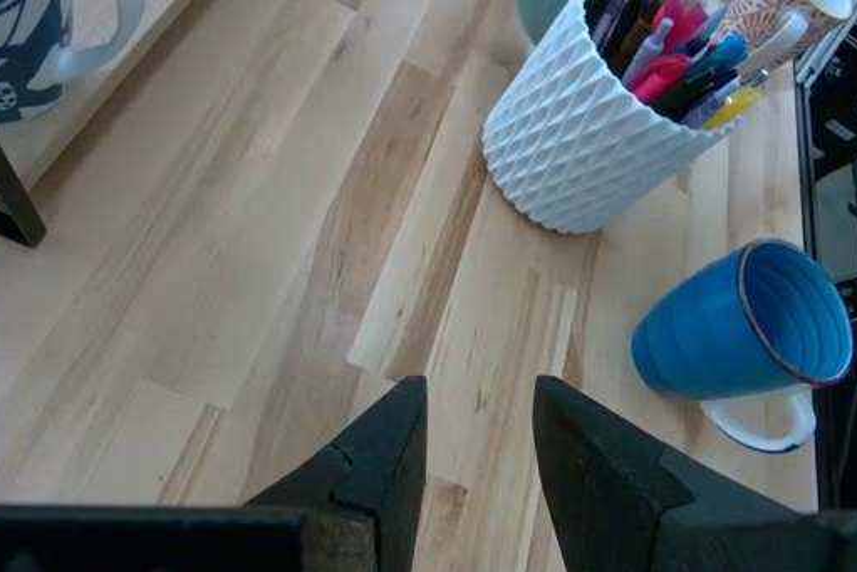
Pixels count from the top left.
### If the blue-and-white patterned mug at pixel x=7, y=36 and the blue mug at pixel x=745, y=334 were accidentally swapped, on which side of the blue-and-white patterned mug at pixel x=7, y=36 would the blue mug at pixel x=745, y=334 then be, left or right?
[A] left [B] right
A

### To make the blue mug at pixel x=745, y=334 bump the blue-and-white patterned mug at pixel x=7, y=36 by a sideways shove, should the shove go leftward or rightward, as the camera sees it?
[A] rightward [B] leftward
B

